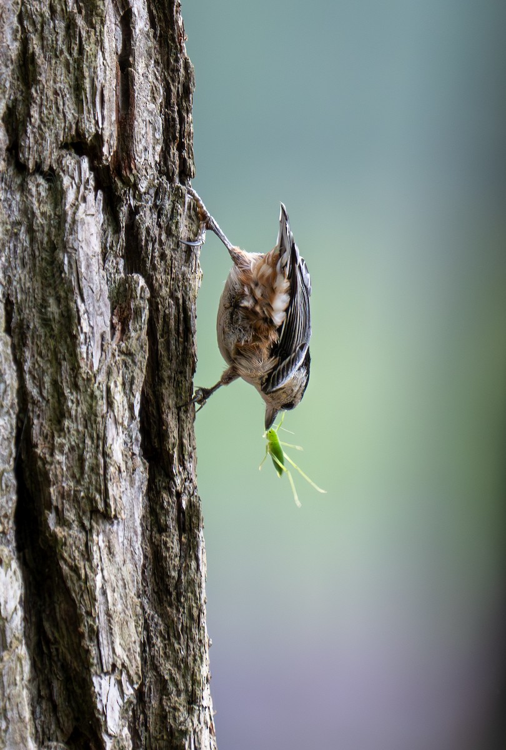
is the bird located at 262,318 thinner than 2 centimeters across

no

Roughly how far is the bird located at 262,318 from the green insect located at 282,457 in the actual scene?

about 7.9 centimeters

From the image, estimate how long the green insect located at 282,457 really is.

about 4.0 centimeters

